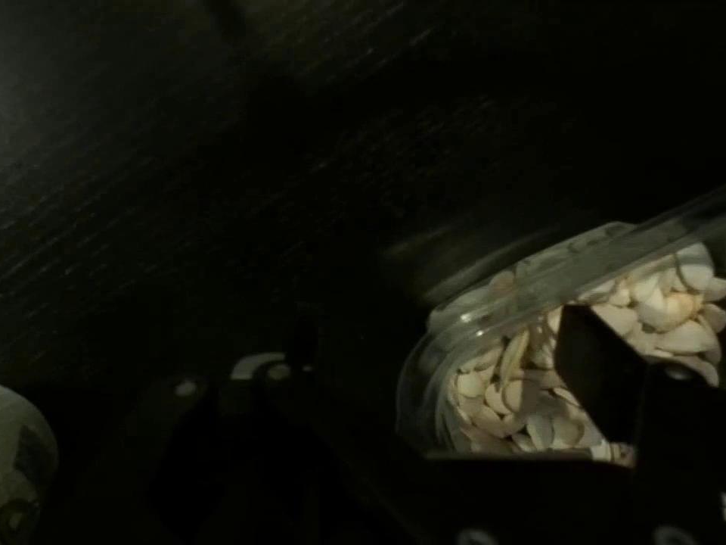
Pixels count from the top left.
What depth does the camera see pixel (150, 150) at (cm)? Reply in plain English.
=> In camera coordinates, pixel (150, 150) has a depth of 19.4 centimeters.
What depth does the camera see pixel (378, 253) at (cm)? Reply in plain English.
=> In camera coordinates, pixel (378, 253) has a depth of 21.8 centimeters.
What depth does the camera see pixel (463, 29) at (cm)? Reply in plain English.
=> In camera coordinates, pixel (463, 29) has a depth of 20.2 centimeters.
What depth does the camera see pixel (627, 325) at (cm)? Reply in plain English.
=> In camera coordinates, pixel (627, 325) has a depth of 20.6 centimeters.
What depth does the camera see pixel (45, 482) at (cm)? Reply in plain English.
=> In camera coordinates, pixel (45, 482) has a depth of 19.8 centimeters.
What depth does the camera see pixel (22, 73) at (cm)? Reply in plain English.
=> In camera coordinates, pixel (22, 73) has a depth of 18.1 centimeters.
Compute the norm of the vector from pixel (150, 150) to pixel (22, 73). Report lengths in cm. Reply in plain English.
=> Going straight from pixel (150, 150) to pixel (22, 73) covers 4.7 centimeters.
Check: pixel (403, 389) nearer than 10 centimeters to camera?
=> no
